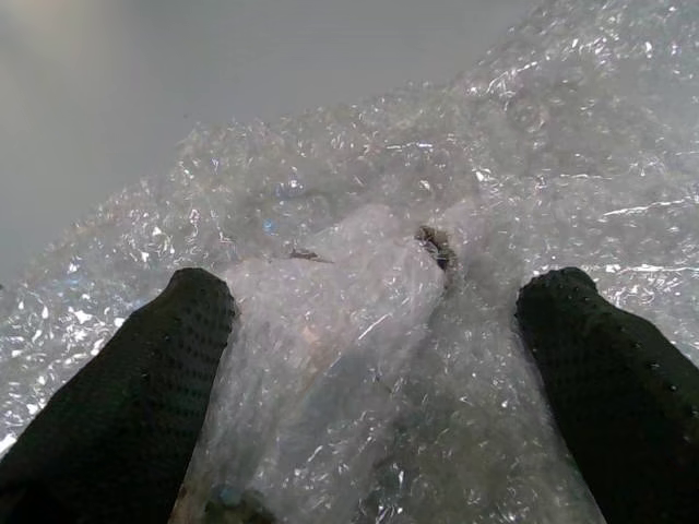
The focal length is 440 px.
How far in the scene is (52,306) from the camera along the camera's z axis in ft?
0.364

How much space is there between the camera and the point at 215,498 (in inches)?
2.86

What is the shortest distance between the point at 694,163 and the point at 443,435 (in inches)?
3.74

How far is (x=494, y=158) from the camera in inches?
4.74

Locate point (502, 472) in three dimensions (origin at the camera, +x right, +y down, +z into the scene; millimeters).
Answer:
(28, 39, 81)

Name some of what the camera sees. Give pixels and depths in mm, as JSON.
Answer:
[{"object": "bubble wrap", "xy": [360, 274], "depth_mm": 96}]

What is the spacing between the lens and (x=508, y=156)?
0.120m

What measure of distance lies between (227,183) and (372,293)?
6.3 centimetres

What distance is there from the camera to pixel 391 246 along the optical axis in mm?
101

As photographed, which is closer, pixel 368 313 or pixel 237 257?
pixel 368 313

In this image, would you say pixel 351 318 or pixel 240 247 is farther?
pixel 240 247

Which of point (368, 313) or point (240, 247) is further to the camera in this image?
point (240, 247)

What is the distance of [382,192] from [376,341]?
52mm

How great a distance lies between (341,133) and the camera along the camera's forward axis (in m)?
0.134

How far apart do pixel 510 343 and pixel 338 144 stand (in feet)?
0.246

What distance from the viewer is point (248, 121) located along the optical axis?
5.74 inches

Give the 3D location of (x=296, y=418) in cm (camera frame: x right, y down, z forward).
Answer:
(-1.0, 2.9, 8.0)

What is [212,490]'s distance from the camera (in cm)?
7.4
